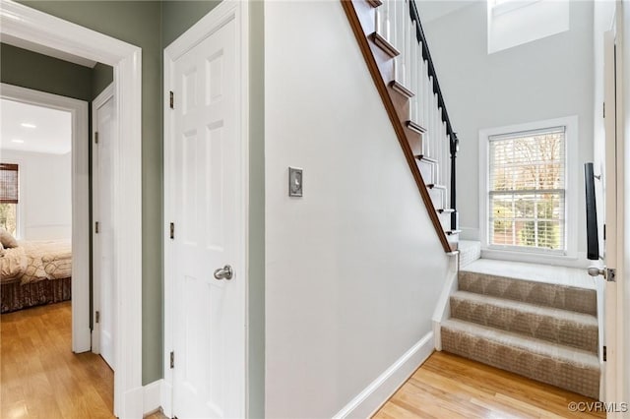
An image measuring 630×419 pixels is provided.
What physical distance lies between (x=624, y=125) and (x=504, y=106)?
3091 mm

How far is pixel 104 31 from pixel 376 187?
1644mm

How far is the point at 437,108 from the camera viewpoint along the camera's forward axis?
265cm

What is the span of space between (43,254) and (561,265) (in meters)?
6.25

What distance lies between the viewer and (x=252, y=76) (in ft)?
3.86

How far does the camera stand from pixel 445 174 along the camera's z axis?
2.79 meters

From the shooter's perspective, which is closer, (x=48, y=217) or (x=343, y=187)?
(x=343, y=187)

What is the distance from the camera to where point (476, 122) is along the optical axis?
3998 millimetres

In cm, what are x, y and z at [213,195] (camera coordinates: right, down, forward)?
(-46, -6, 138)

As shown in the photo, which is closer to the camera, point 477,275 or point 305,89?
point 305,89

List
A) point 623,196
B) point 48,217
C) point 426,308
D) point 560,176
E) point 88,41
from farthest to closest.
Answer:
point 48,217, point 560,176, point 426,308, point 88,41, point 623,196

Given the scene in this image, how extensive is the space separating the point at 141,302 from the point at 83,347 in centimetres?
137

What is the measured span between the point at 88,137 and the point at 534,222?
4.71 meters

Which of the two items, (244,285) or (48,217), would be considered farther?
(48,217)

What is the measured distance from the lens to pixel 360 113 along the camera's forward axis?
1.65 metres

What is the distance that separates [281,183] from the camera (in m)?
1.22

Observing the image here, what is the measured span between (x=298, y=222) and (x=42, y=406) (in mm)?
1988

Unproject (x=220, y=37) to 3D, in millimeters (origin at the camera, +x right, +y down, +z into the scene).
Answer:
(-413, -746, 1325)

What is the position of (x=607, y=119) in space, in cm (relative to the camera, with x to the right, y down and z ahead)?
(125, -39, 131)

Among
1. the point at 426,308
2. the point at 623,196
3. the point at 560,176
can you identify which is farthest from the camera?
the point at 560,176

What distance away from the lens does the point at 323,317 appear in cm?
142

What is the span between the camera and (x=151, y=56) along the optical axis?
1724mm

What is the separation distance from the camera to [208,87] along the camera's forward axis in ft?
4.65
